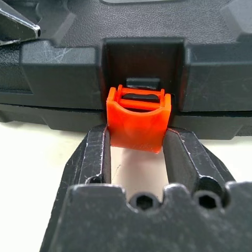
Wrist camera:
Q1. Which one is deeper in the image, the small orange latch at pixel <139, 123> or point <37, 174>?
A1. point <37, 174>

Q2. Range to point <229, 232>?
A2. around 4.4 centimeters

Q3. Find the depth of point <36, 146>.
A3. around 13.4 centimeters

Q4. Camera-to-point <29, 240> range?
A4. around 10.0 centimeters

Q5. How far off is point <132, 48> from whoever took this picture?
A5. around 8.7 centimeters

